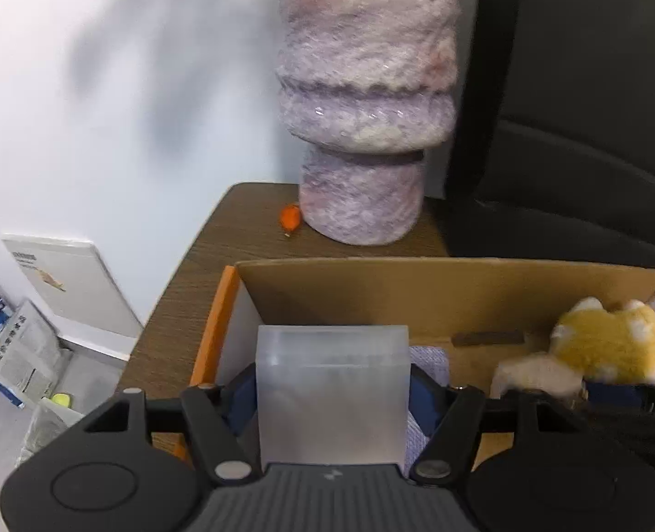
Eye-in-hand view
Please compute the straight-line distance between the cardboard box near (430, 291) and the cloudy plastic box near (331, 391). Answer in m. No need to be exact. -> 0.09 meters
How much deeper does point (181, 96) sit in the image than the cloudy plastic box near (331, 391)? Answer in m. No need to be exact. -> 0.20 meters
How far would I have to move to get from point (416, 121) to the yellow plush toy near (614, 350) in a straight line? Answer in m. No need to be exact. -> 0.19 meters
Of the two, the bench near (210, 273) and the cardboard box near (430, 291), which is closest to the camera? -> the cardboard box
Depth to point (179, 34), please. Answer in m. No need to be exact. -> 0.27 meters
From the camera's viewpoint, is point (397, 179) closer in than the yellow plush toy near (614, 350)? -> no
